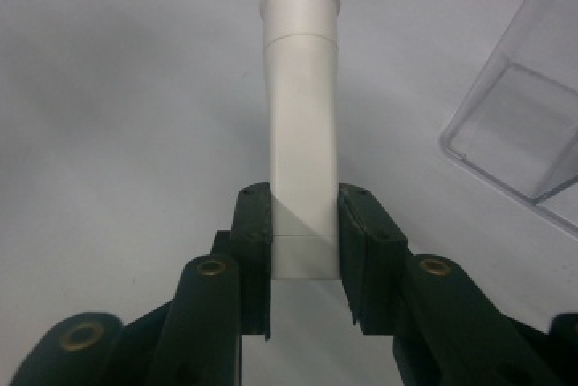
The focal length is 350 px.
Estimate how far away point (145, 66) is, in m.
0.19
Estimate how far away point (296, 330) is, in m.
0.13
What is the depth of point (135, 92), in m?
0.19
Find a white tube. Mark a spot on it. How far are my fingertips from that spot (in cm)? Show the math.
Where the fingertips would meet: pixel (298, 212), depth ≈ 11.2 cm
White tube: pixel (301, 29), depth ≈ 8.6 cm
Forward = object depth - fingertip depth = 8.6 - 11.2 = -2.6 cm
Right of the fingertips ≈ -0.1 cm
Down from the fingertips ≈ -4.6 cm
Distance = √(forward² + right² + down²) = √((-2.6)² + (-0.1)² + (-4.6)²) = 5.3 cm
